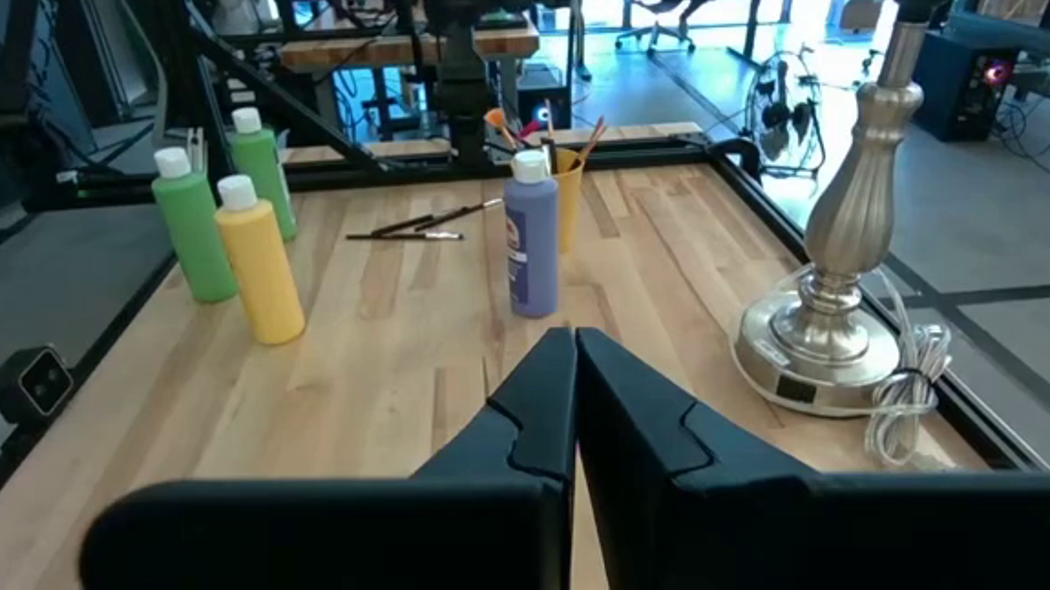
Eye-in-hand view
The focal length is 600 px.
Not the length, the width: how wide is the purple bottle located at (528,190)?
1.8 inches
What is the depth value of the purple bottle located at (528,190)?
20.8 inches
